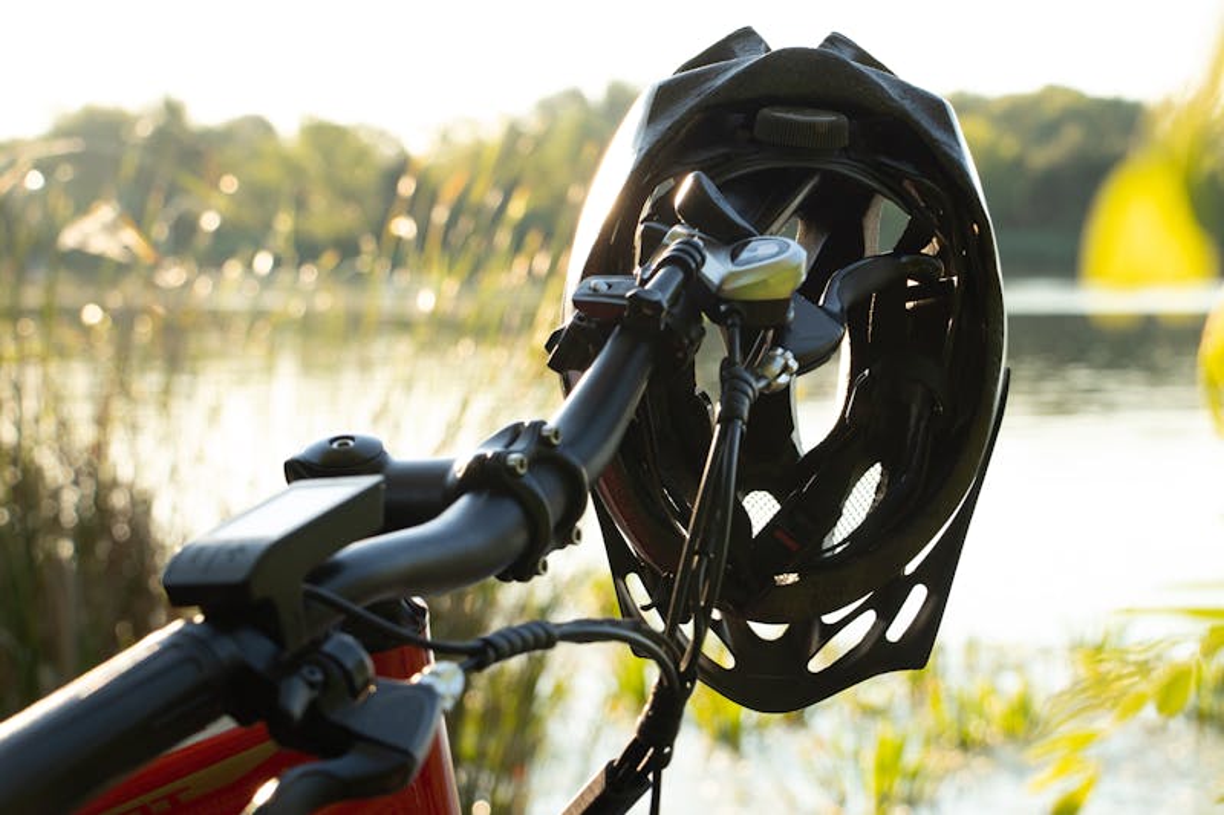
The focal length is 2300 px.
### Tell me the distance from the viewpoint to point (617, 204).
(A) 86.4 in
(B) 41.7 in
(B) 41.7 in

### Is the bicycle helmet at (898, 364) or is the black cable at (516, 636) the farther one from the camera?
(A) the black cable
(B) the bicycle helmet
(B) the bicycle helmet

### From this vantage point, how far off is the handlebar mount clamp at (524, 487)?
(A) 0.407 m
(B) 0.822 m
(B) 0.822 m

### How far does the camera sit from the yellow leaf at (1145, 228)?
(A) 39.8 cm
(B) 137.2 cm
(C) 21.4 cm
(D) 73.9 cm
(D) 73.9 cm

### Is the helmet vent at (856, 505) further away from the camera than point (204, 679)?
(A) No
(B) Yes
(B) Yes

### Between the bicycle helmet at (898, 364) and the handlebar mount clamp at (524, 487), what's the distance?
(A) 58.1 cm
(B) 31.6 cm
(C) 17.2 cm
(B) 31.6 cm

